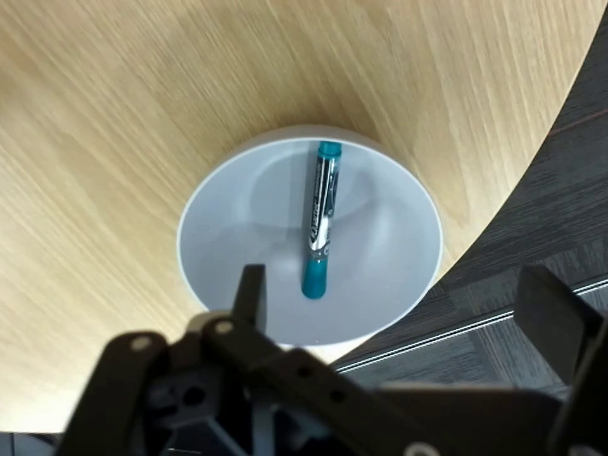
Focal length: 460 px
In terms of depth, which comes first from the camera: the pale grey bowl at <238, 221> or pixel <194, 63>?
pixel <194, 63>
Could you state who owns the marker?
The owner of the marker cannot be determined from the photo.
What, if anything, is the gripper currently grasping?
Nothing; its jaws are open.
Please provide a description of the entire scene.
A pale grey bowl containing a teal-capped marker rests on a light wood table with a curved edge. Dark flooring is visible beyond the table, and parts of a black gripper appear in the foreground.
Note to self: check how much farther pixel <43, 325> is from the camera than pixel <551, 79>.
118mm
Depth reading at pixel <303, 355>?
96mm
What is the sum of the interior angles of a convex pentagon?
The interior angles of a convex pentagon sum to 540 degrees.
